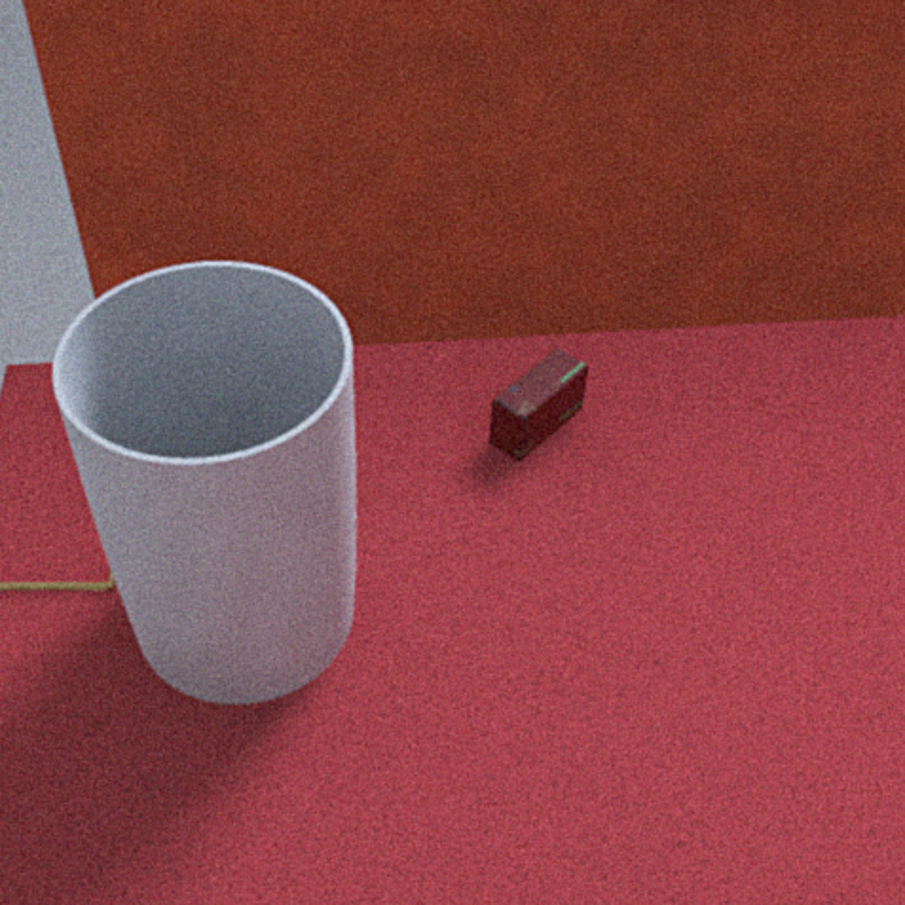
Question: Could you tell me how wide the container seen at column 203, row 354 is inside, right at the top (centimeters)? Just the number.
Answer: 11.7

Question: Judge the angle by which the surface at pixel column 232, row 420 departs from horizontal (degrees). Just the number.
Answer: 89

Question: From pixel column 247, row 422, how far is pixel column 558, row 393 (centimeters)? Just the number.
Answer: 18.9

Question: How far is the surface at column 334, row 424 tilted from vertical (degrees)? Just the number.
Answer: 0

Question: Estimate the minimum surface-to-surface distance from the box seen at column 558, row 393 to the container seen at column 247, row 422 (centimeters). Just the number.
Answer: 12.1

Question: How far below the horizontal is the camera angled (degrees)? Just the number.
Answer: 47

